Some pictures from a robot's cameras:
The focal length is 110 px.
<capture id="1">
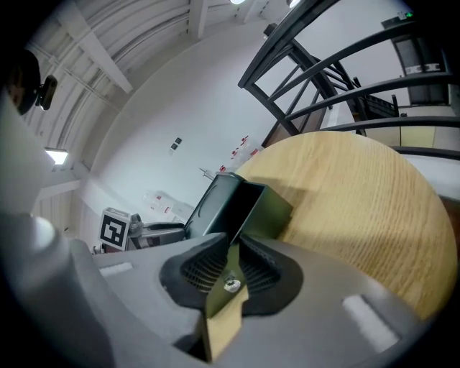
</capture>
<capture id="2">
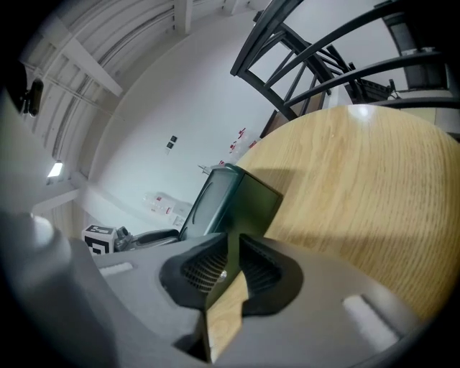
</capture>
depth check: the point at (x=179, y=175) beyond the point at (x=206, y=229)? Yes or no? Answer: yes
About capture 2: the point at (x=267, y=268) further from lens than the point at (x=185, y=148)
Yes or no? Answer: no
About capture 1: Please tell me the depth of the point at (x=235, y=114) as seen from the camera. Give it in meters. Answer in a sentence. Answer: The point at (x=235, y=114) is at a depth of 1.77 m.
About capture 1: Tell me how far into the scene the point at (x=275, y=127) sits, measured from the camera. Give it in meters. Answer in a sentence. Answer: The z-distance from the camera to the point at (x=275, y=127) is 2.06 m.
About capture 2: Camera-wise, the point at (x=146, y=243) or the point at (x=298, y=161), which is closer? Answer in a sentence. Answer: Of the point at (x=146, y=243) and the point at (x=298, y=161), the one in front from the camera's view is the point at (x=298, y=161).
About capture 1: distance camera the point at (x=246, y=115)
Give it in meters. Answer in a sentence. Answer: The estimated depth of the point at (x=246, y=115) from the camera is 1.83 m.
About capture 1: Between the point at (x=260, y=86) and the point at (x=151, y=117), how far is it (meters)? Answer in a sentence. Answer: The estimated distance from the point at (x=260, y=86) to the point at (x=151, y=117) is 2.16 m.
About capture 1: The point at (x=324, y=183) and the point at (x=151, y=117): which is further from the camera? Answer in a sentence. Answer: For the point at (x=324, y=183) versus the point at (x=151, y=117), the deeper object is the point at (x=151, y=117).
